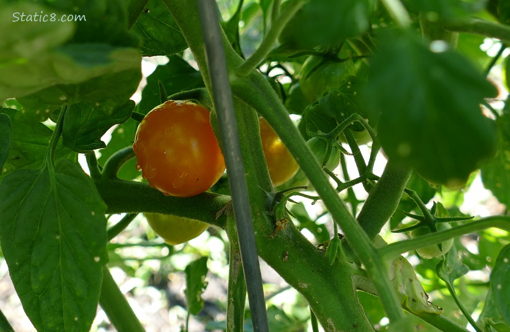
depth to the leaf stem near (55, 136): 23 centimetres.
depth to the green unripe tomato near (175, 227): 29 centimetres.
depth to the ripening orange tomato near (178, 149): 24 centimetres.
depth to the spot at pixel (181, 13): 21 centimetres.
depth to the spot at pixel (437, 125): 15 centimetres.
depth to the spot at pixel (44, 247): 21 centimetres.
